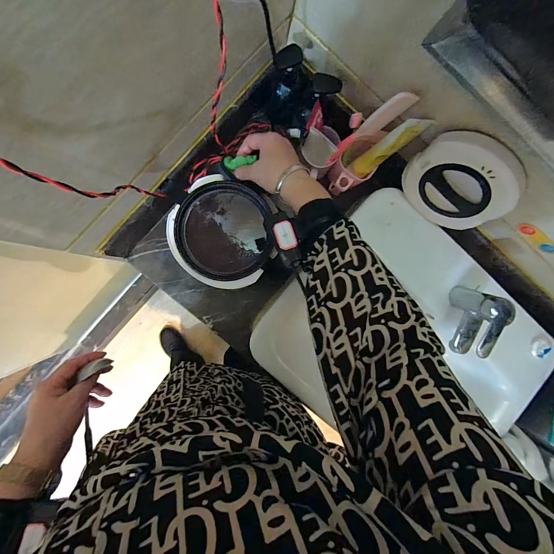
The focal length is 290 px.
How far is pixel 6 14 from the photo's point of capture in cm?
18.9

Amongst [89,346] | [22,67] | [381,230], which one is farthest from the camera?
[89,346]

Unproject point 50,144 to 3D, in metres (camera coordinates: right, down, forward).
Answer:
(-0.221, -0.129, 0.287)

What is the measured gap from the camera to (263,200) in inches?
18.19

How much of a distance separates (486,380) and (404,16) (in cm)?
68.0

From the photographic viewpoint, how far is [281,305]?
1.896 ft

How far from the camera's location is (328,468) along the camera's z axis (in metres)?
0.178

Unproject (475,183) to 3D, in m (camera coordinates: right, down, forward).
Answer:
(0.312, -0.147, 0.460)

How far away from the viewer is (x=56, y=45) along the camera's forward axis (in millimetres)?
227

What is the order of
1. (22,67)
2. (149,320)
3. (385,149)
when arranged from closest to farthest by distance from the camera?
(22,67)
(385,149)
(149,320)

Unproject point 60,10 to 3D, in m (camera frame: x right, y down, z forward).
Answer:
(-0.158, -0.194, 0.214)

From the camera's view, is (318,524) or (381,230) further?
(381,230)

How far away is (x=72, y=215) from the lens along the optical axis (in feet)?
1.291

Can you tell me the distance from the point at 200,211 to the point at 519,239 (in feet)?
1.903

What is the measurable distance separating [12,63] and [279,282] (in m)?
0.489

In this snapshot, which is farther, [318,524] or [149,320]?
[149,320]

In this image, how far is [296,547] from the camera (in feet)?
0.528

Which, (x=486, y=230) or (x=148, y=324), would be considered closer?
(x=486, y=230)

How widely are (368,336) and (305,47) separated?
20.69 inches

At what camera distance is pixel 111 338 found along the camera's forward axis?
47.51 inches

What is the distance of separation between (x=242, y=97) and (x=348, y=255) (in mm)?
405

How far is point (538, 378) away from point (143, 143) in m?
0.845

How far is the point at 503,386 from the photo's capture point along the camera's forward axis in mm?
619
